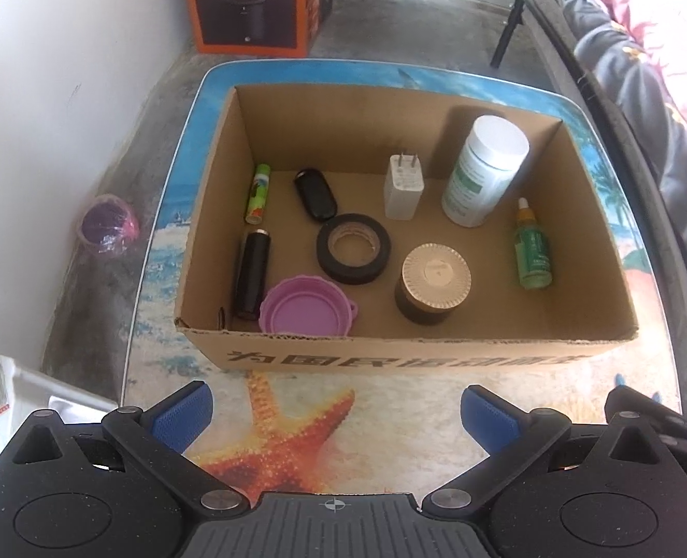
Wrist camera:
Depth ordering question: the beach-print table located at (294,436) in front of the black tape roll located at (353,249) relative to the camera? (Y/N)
Y.
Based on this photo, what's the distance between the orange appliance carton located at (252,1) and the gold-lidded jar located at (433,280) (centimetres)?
Approximately 119 centimetres.
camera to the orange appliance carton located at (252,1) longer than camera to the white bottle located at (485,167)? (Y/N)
Y.
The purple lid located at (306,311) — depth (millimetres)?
Depth: 314 millimetres.
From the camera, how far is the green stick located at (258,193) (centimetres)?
Approximately 35 centimetres.
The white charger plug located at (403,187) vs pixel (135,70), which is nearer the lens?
The white charger plug located at (403,187) is closest.
